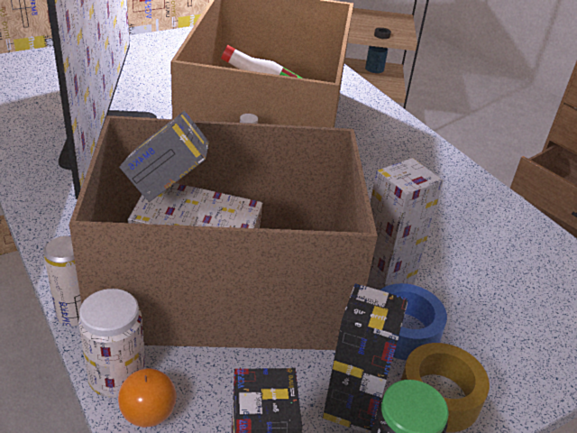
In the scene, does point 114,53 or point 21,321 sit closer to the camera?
point 114,53

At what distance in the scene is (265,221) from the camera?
113.8 centimetres

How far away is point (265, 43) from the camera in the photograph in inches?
60.58

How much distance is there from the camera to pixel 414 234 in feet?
3.238

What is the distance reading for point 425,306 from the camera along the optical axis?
1.006 metres

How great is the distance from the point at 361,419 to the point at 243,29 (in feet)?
3.238

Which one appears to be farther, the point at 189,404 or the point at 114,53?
the point at 114,53

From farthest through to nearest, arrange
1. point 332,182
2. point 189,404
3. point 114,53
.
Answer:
1. point 114,53
2. point 332,182
3. point 189,404

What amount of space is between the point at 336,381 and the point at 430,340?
192 mm

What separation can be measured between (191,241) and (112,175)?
278 millimetres

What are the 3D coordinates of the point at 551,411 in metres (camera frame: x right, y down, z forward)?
(0.363, 0.270, 0.915)

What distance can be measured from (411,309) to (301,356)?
0.644ft

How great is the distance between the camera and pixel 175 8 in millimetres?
1772

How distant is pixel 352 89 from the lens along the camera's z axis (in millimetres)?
1614

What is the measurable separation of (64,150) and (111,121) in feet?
1.095

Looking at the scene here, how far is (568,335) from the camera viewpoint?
103.1 cm

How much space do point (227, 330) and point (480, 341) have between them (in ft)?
1.263

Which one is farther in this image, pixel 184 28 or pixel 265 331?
pixel 184 28

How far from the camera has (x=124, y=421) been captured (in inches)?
33.32

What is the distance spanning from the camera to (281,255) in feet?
2.781

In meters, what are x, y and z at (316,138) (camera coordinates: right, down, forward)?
(0.045, -0.122, 1.037)

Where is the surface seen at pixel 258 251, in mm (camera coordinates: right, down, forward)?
(-38, 44, 841)

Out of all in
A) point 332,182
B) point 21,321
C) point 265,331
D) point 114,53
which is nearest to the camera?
point 265,331
